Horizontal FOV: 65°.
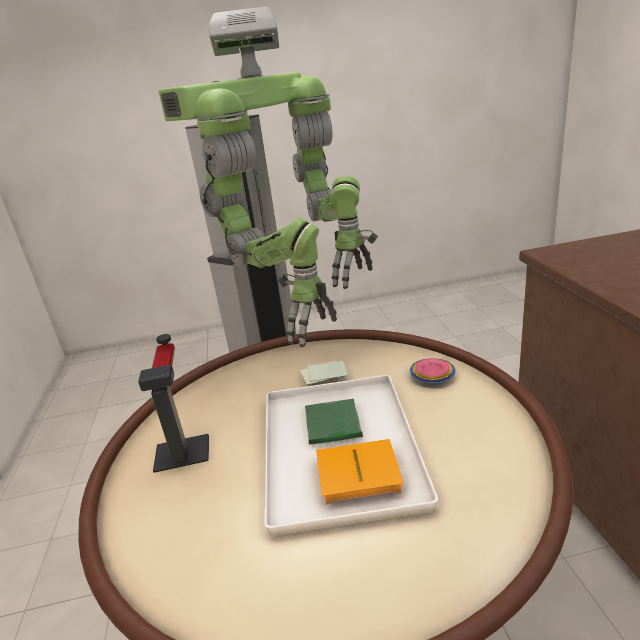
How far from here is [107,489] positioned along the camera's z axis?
1.138m

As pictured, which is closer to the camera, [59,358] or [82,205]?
[82,205]

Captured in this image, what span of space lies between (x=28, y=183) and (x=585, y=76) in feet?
11.126

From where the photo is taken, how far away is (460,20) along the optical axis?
2.983 metres

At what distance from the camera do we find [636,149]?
278.4cm

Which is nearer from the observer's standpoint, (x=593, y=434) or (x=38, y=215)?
(x=593, y=434)

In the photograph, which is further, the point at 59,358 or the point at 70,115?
the point at 59,358

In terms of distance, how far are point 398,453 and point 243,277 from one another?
84.7 centimetres

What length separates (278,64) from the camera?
290.1 cm

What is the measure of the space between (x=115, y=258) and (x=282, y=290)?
5.794 feet

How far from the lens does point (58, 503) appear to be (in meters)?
2.153

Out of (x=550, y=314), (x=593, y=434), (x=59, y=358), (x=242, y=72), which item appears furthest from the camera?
(x=59, y=358)

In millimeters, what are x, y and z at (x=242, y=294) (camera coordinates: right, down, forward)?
(-264, -87, 1711)

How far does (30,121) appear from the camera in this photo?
9.151 ft

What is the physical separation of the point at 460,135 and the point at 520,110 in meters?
0.427

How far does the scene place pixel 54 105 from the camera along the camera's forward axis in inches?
109.39

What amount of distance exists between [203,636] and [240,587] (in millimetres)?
95

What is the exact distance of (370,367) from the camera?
146.7 cm

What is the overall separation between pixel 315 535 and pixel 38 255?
2.865 metres

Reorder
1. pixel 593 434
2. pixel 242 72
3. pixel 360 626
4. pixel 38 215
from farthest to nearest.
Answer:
pixel 38 215 > pixel 593 434 > pixel 242 72 > pixel 360 626

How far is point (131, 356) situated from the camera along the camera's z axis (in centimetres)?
328.1

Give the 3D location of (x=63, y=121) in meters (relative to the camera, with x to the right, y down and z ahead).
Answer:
(-1.442, -1.116, 2.819)

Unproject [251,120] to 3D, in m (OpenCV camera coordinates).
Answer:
(-0.221, -0.643, 1.616)
